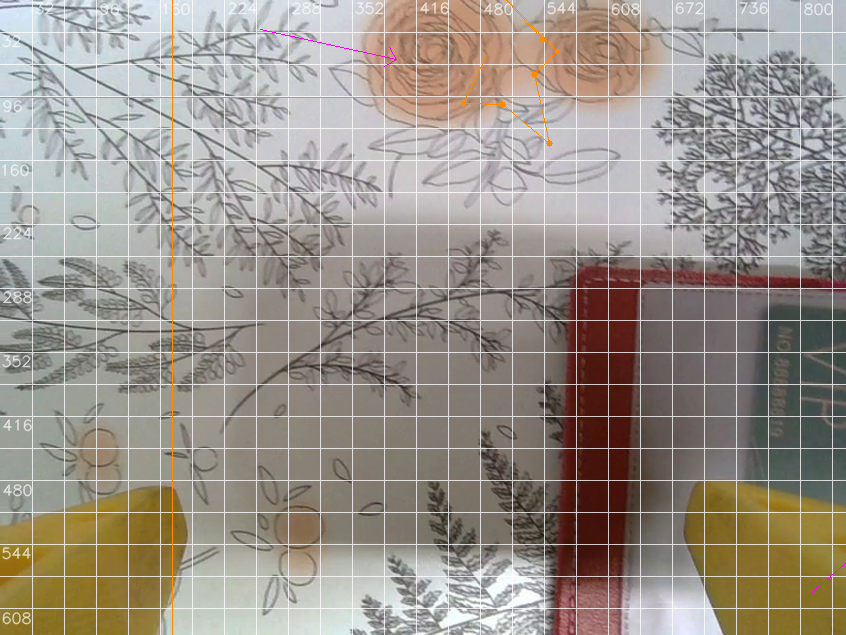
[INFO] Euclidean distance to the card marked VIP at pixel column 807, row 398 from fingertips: 91 mm.
